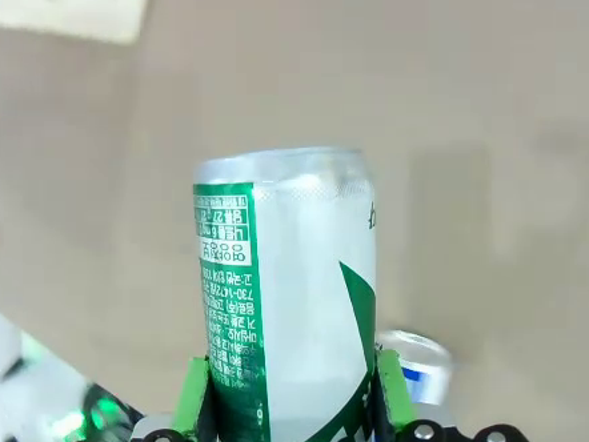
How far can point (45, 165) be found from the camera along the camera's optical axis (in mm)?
467

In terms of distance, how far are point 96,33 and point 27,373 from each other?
0.552m

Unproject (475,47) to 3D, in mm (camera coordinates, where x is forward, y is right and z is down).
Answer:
(289, 119, -113)

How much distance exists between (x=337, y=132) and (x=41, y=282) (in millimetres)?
376

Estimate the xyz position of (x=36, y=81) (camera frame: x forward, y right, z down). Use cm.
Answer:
(46.2, -27.9, -15.3)

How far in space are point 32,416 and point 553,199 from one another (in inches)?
26.85

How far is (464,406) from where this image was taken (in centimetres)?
32.0

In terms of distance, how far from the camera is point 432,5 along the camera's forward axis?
11.66 inches

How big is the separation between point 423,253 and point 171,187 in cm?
21.3

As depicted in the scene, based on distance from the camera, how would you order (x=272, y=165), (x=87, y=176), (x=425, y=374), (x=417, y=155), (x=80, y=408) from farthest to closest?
(x=80, y=408), (x=87, y=176), (x=417, y=155), (x=425, y=374), (x=272, y=165)

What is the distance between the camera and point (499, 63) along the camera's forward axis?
28.4 cm

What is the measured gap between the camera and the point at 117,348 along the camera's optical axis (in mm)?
452

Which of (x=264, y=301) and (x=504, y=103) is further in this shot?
(x=504, y=103)

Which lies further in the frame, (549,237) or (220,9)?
(220,9)

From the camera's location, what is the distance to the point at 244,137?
0.366 meters

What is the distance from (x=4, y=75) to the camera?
48.7 centimetres

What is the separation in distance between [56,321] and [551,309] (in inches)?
19.04

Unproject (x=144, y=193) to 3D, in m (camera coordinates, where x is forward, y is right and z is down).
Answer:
(0.413, -0.132, -0.024)

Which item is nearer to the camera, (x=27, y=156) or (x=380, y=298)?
(x=380, y=298)

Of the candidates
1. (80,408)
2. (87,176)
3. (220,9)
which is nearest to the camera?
(220,9)

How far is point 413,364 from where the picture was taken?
0.291 metres

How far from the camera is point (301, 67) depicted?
340 mm

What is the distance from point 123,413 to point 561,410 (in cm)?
57.1
